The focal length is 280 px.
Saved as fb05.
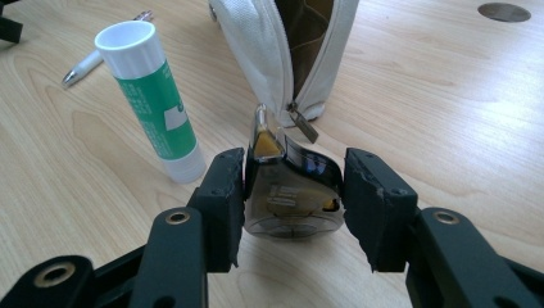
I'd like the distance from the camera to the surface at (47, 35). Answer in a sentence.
Its depth is about 33.5 cm.

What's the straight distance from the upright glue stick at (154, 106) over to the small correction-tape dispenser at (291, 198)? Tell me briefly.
Estimated: 8.3 cm.

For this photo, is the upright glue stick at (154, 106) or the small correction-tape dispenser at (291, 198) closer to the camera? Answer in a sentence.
The small correction-tape dispenser is closer to the camera.

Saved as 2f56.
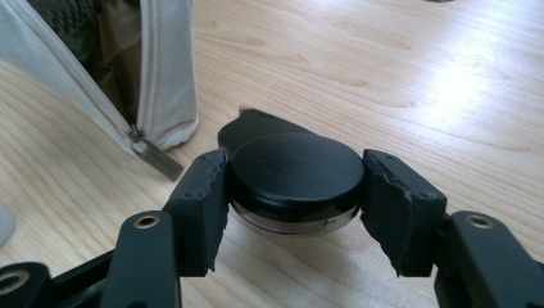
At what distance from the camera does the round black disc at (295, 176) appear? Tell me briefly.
Maybe 8.8 cm.

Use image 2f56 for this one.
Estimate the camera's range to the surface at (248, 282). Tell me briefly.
Around 11.8 cm.

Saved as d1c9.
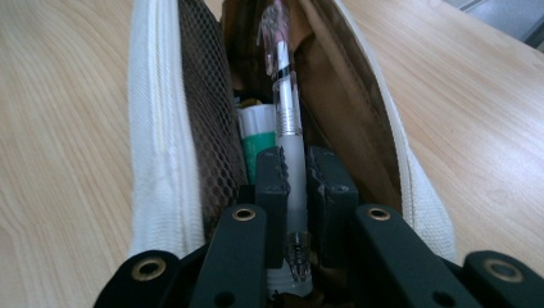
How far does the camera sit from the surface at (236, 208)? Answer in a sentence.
It's about 7.2 cm away.

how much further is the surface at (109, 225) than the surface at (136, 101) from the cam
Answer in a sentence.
It's 7.8 cm deeper.

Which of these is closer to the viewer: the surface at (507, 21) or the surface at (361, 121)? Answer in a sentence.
That would be the surface at (361, 121).

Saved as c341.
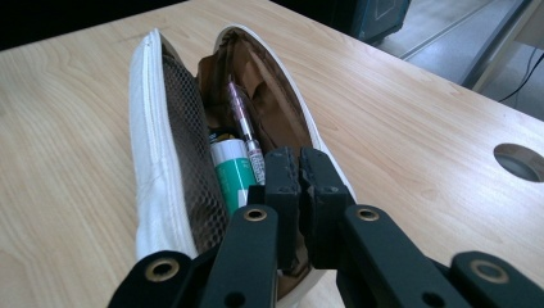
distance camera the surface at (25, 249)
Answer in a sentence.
It's about 20.1 cm away.

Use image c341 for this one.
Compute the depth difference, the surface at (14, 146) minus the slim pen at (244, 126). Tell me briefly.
Something like 6.0 cm.

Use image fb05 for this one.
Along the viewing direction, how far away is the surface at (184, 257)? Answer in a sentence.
The camera is 5.6 cm from the surface at (184, 257).

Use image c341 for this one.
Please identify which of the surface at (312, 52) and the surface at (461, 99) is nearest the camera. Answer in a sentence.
The surface at (461, 99) sits closer.

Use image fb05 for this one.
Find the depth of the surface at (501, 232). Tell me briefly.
About 15.0 cm from the camera.

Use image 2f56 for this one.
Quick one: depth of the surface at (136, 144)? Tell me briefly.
Depth: 13.8 cm.

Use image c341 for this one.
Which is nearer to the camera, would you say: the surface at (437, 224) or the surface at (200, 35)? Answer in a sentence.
The surface at (437, 224) is closer.

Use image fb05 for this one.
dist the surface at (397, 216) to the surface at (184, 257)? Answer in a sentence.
That's roughly 5.2 cm.

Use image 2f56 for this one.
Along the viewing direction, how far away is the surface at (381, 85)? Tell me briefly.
18.8 cm, roughly.

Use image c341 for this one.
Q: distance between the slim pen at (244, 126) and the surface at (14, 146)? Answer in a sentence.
It comes to 23.5 cm.

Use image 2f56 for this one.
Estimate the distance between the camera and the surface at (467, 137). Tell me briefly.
16.1 cm from the camera.

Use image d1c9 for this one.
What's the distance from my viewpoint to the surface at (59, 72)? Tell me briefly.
Close to 24.3 cm.

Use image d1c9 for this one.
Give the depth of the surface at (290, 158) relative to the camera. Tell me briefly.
Looks like 9.7 cm.

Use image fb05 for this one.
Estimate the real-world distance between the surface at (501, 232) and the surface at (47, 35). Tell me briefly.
47.4 cm or so.

